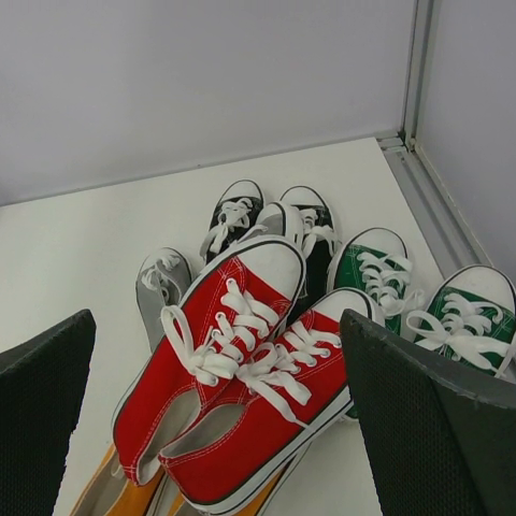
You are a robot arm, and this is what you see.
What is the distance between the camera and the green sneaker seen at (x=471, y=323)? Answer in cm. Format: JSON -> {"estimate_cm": 41.7}
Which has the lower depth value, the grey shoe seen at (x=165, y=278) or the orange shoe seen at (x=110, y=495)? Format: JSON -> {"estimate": "orange shoe"}
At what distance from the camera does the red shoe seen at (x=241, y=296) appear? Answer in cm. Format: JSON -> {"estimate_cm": 38.1}
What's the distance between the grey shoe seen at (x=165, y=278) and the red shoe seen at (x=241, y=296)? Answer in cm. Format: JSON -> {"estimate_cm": 14.7}
